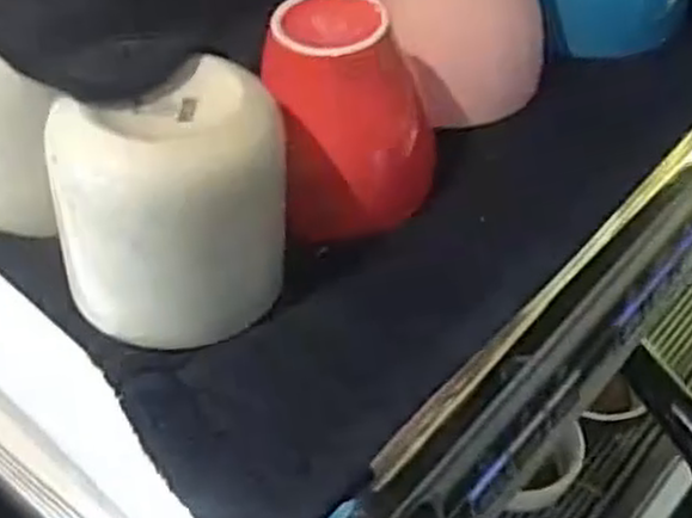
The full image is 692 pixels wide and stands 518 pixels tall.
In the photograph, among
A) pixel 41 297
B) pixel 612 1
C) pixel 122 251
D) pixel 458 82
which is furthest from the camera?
pixel 612 1

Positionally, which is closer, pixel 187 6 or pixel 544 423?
pixel 187 6

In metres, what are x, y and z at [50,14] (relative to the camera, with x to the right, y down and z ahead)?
(-0.112, -0.093, 0.343)

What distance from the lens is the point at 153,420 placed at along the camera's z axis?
0.314 m

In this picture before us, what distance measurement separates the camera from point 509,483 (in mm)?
421

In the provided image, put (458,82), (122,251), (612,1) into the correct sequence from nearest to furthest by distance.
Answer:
(122,251), (458,82), (612,1)

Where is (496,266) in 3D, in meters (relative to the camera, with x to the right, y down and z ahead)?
(0.060, 0.003, 0.366)

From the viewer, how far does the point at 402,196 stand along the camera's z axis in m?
0.380

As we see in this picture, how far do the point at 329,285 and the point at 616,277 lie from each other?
0.150 meters

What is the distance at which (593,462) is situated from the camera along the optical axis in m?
0.670

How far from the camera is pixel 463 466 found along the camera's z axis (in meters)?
0.379

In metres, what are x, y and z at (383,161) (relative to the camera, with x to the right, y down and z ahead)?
(0.015, -0.040, 0.373)

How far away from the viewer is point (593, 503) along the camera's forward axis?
670mm

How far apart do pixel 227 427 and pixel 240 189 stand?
84 millimetres

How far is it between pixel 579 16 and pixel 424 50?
0.099 m

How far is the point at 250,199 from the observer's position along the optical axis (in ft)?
1.068

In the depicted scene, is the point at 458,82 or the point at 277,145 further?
the point at 458,82

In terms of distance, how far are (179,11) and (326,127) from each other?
77 millimetres

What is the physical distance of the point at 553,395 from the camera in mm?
428

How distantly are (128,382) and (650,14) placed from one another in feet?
1.034

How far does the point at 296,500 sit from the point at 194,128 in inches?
5.16

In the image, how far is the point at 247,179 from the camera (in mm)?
322

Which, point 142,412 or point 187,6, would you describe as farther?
point 187,6
